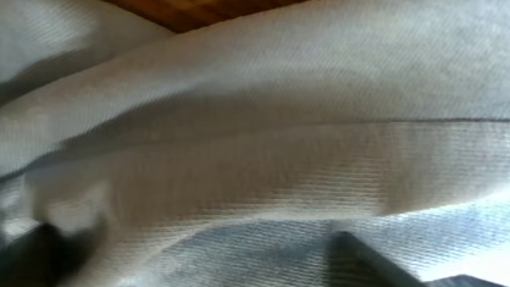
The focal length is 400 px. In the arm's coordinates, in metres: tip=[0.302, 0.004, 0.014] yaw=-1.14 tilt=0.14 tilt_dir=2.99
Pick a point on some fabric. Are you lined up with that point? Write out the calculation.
Fabric: at (367, 111)
Going straight down, the gripper lands at: (192, 246)
Offset right in the image ≈ 0.036 m
Offset up in the image ≈ 0.034 m
Image right, in the arm's axes = (cos(yaw), sin(yaw)) = (cos(-1.14), sin(-1.14)) = (0.418, -0.909)
Image up, in the arm's axes = (-sin(yaw), cos(yaw)) = (0.909, 0.418)
Move = offset right × image right + offset up × image up = 0.036 × (0.418, -0.909) + 0.034 × (0.909, 0.418) = (0.046, -0.019) m
Target = tip + move = (0.302, 0.004) + (0.046, -0.019) = (0.348, -0.015) m
Distance to move = √(0.046² + (-0.019)²) = 0.050 m
Lined up (within 0.02 m)? 0.050 ≥ 0.02, so no
